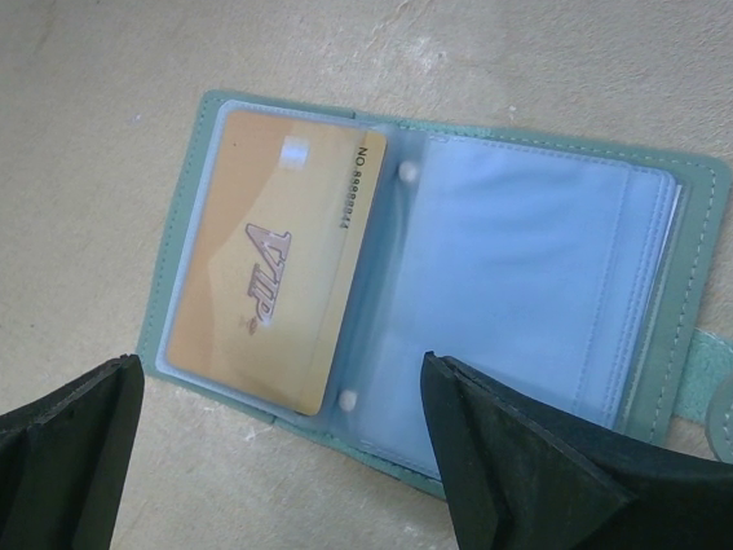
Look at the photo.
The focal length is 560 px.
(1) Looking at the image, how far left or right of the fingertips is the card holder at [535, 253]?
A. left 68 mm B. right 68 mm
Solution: B
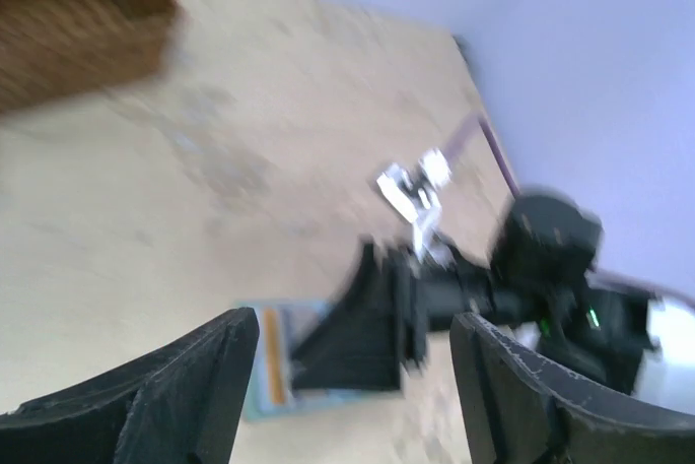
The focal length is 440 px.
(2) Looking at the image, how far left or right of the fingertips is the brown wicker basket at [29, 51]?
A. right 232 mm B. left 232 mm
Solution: B
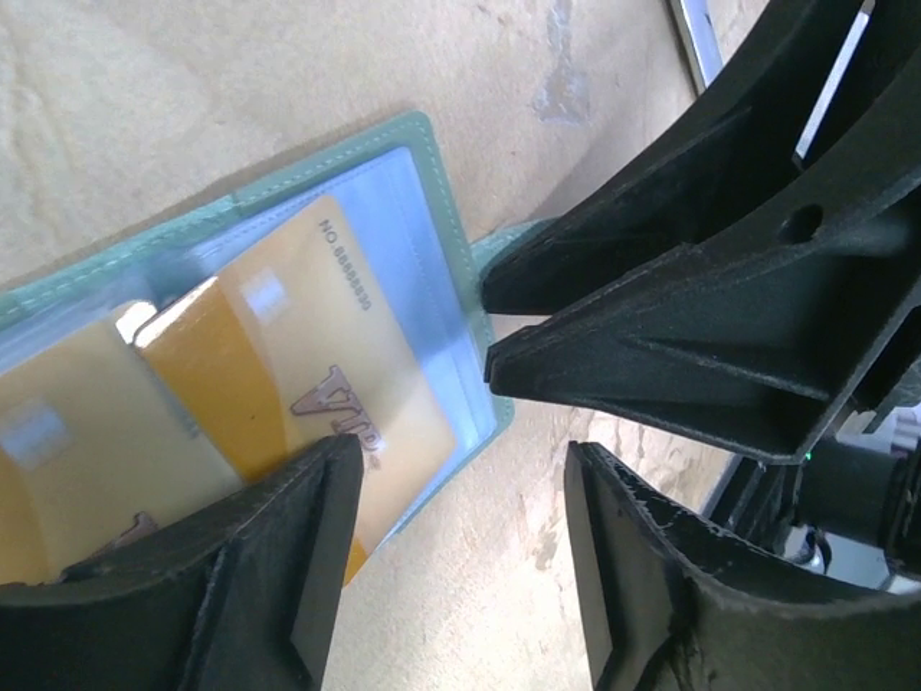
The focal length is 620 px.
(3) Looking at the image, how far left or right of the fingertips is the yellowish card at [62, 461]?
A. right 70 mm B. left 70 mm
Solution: B
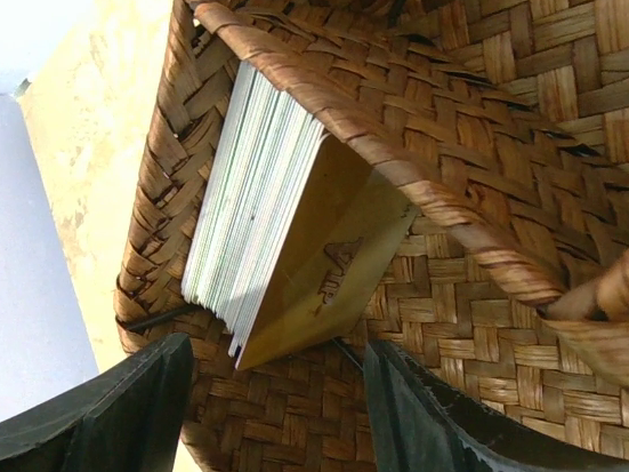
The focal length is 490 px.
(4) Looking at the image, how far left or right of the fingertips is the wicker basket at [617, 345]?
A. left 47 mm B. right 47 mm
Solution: B
